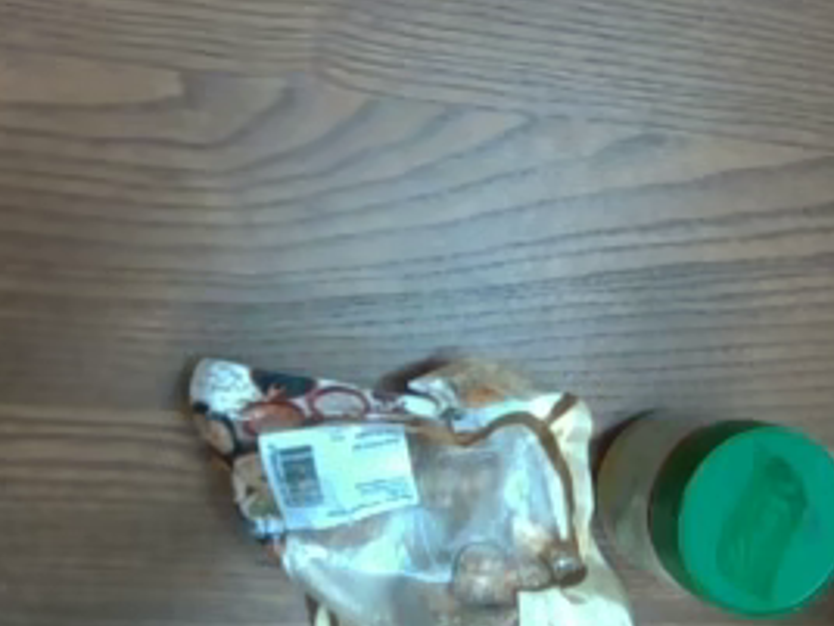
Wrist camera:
Prompt: To set a sponge in the opposite half of the image from the jar lid, should the robot put it in the left or right half?
Response: Left

Prompt: Assuming grippers parked at each side edge of the image and the closer one picks things up, will the right gripper pick up the jar lid?
Response: Yes

